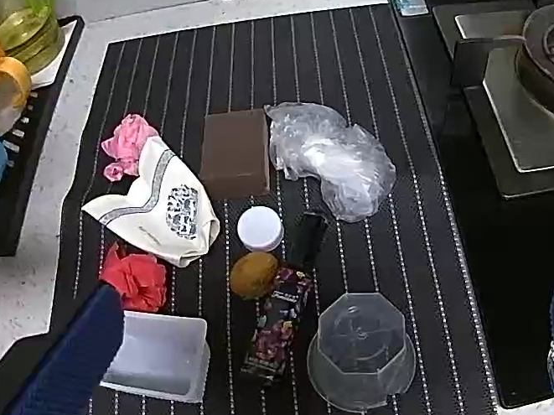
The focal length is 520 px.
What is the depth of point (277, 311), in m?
0.305
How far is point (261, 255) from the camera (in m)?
0.342
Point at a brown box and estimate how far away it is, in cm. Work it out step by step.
Position in the image: (233, 172)
Edge pixels: (202, 157), (267, 154)
Span in the image = √((267 − 202)² + (157 − 154)²) = 65 px
Actual span ≈ 4.9 cm
Distance = focal length × actual span ÷ span in the image = 520 × 4.9 ÷ 65 = 39.2 cm
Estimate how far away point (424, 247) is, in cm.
35.0
